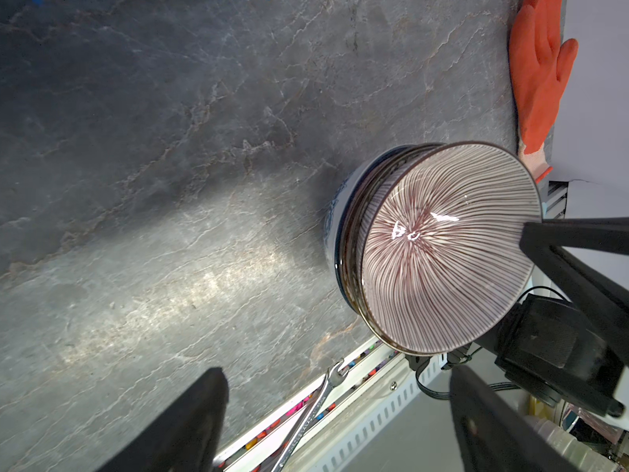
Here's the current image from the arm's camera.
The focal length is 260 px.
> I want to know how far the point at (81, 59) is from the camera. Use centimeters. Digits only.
13
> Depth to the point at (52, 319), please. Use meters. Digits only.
0.15
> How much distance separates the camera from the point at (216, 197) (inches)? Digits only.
7
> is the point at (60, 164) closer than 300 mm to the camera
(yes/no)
yes
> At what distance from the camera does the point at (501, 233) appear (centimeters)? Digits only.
16
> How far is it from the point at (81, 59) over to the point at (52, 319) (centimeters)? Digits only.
12
